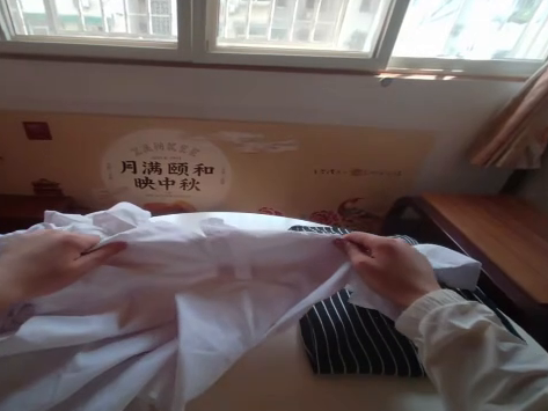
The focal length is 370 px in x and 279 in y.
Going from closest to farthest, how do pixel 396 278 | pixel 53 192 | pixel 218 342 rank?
pixel 218 342
pixel 396 278
pixel 53 192

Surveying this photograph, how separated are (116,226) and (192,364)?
0.313 m

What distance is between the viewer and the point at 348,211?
70.26 inches

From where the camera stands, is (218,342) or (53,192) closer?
(218,342)

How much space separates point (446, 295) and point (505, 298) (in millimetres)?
766

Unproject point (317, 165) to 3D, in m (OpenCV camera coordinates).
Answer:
(0.175, -0.220, 1.585)

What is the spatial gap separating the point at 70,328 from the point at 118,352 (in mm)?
60

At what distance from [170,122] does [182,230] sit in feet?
3.578

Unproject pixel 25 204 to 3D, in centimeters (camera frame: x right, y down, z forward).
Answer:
(-112.4, -0.6, 152.6)

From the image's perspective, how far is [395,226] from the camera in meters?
1.720

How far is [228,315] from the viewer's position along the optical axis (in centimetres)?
40.4

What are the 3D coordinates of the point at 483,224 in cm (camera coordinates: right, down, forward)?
(70.2, 9.0, 136.1)

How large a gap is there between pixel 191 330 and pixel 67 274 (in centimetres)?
15.1

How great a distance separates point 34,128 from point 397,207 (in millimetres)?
1510

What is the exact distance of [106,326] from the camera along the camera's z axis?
0.372 m

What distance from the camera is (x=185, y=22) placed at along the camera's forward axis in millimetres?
1197

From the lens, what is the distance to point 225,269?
0.479 meters

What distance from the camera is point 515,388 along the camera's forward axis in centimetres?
32.1

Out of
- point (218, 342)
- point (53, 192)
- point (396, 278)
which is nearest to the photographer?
point (218, 342)

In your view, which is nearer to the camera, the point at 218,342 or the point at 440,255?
the point at 218,342

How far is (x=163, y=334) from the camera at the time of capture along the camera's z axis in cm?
38.0

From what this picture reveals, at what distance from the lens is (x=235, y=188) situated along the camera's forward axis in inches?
63.88
